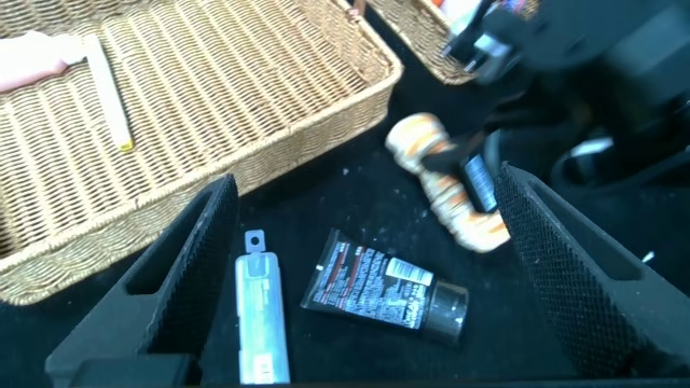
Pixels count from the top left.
**Question:** What depth does the camera see the point at (198,140) at?
**Answer:** approx. 35 cm

**Question:** Find the depth of the point at (498,299).
**Answer:** approx. 32 cm

**Question:** what depth is the point at (371,279) at
**Answer:** approx. 29 cm

